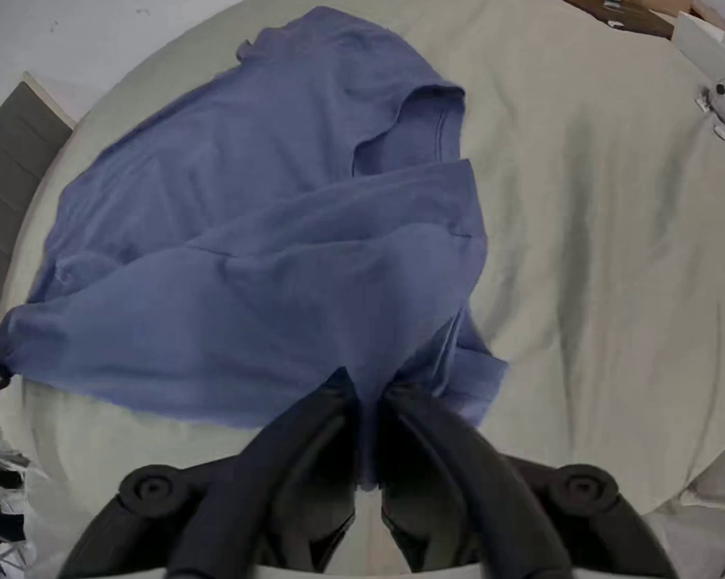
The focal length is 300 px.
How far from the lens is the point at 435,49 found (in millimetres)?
218

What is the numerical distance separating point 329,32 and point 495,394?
0.40 meters

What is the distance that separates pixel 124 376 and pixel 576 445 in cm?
29.4

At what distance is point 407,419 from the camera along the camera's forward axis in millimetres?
76

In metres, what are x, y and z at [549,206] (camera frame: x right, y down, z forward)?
(0.110, -0.045, 0.146)

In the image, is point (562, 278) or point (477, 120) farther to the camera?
point (477, 120)

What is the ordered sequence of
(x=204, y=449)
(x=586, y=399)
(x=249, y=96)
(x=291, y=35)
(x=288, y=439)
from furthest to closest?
1. (x=291, y=35)
2. (x=249, y=96)
3. (x=204, y=449)
4. (x=586, y=399)
5. (x=288, y=439)

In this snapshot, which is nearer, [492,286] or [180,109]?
[492,286]

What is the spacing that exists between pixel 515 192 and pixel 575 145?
6.9 cm

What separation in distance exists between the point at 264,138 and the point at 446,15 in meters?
0.27

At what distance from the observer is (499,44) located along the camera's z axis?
20.4 cm

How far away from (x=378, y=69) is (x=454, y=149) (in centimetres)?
12.4

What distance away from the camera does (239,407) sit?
162 millimetres

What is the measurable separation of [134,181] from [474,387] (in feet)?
1.26

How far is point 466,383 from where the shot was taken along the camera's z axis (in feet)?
0.42

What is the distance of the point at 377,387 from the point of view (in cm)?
9.9

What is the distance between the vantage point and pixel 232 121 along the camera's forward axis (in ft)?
0.80

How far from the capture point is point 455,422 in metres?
0.07

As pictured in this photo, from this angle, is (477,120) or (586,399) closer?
(586,399)

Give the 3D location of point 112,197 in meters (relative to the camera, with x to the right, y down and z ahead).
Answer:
(-0.307, -0.100, 0.263)

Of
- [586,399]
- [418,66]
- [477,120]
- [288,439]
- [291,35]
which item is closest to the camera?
[288,439]

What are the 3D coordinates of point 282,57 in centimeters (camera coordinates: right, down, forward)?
(-9.5, -26.6, 26.3)

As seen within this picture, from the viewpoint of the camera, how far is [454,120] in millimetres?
181
